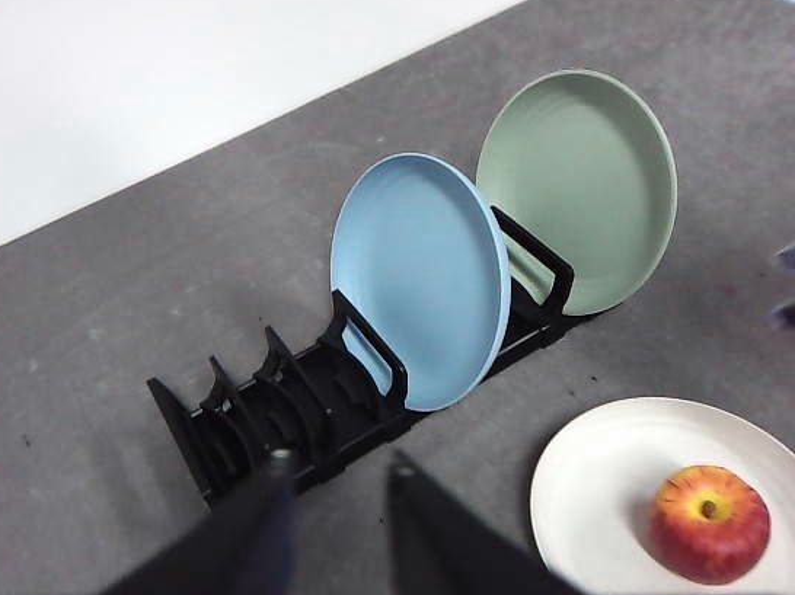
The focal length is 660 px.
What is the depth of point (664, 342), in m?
0.57
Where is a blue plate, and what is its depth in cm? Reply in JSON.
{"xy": [421, 265], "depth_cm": 52.9}
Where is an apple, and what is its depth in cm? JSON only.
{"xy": [709, 520], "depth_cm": 41.4}
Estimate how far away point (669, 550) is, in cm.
42.7
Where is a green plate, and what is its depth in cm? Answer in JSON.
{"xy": [577, 163], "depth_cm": 55.0}
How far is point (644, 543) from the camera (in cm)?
46.5
